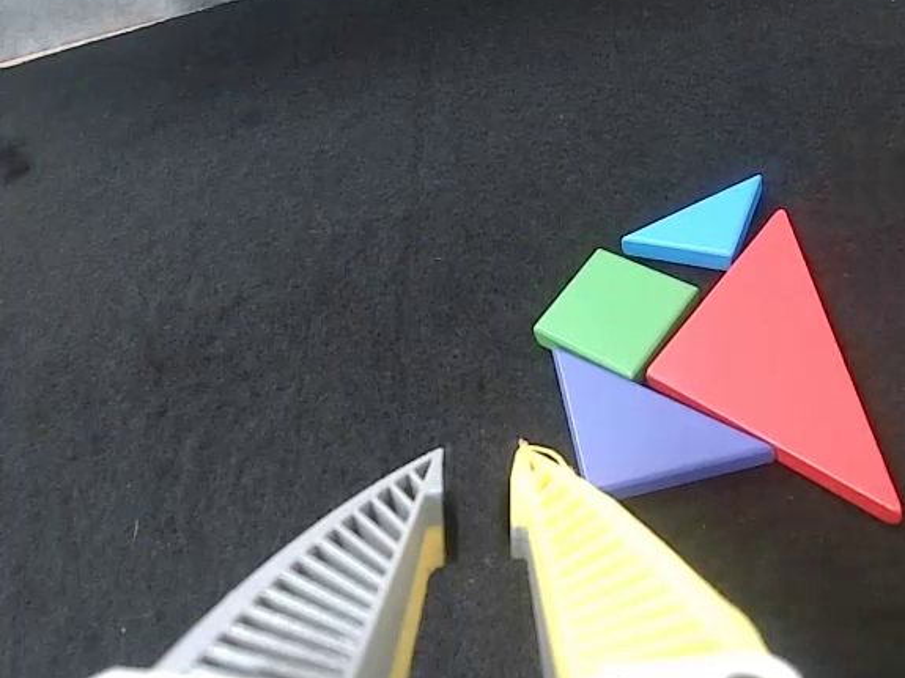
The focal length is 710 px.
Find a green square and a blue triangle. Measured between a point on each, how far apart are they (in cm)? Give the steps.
Green square: pixel (617, 307), depth ≈ 20.7 cm
Blue triangle: pixel (696, 230), depth ≈ 21.9 cm
Offset in the image plane ≈ 3.6 cm
Depth offset = 21.9 - 20.7 = 1.2 cm
Distance = sqrt(offset in the image plane^2 + depth offset^2) = sqrt(3.6^2 + 1.2^2) = 3.8 cm
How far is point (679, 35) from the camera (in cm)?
28.2
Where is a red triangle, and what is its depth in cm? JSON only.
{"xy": [775, 362], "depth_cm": 18.8}
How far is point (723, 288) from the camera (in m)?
0.204
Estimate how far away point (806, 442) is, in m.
0.175
